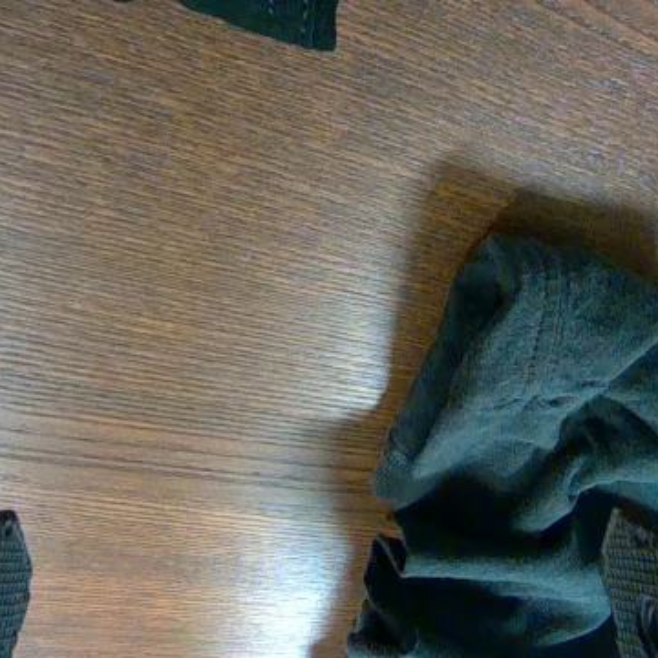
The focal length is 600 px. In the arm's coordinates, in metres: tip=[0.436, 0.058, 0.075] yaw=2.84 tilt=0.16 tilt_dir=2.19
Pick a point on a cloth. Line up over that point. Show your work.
Cloth: at (514, 483)
Where the gripper would land: (278, 296)
Gap right in the image ≈ 0.074 m
Gap up in the image ≈ -0.065 m
Image right, in the arm's axes = (cos(yaw), sin(yaw)) = (cos(2.84), sin(2.84)) = (-0.955, 0.297)
Image up, in the arm's axes = (-sin(yaw), cos(yaw)) = (-0.297, -0.955)
Move = gap right * image right + gap up * image up = 0.074 * (-0.955, 0.297) + (-0.065) * (-0.297, -0.955) = (-0.051, 0.084) m
Goal = tip + move = (0.436, 0.058) + (-0.051, 0.084) = (0.385, 0.142) m
Distance to move = sqrt((-0.051)^2 + 0.084^2) = 0.098 m
Already lined up (within 0.02 m)? 0.098 >= 0.02, so no
